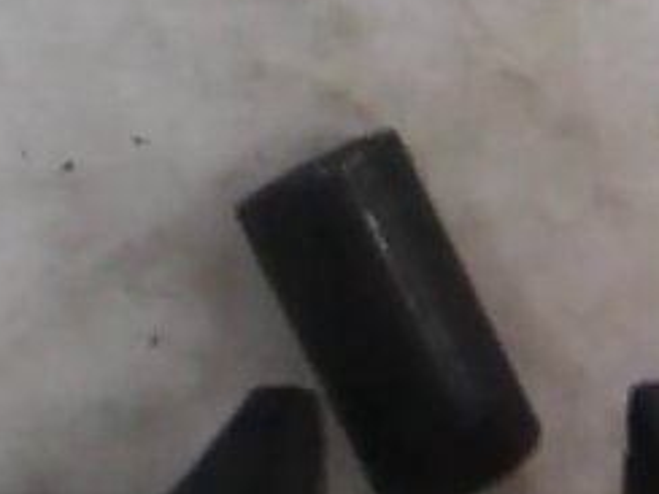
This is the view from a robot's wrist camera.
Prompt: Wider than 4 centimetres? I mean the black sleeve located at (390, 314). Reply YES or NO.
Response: NO

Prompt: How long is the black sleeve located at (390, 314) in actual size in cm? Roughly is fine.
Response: 3

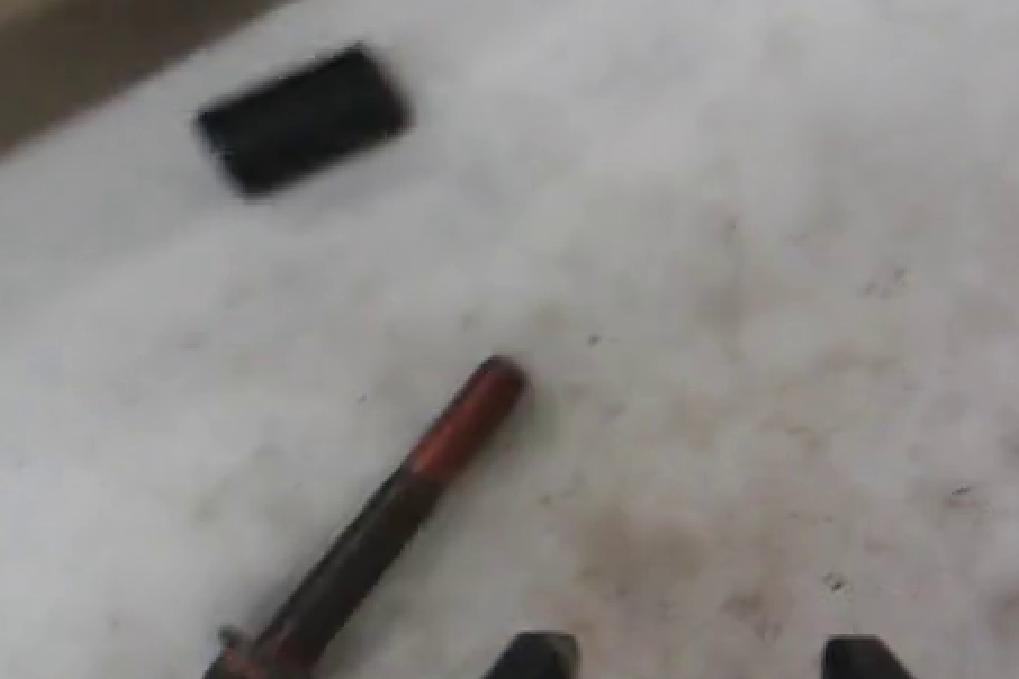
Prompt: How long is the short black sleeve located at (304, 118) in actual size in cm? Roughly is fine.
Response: 4

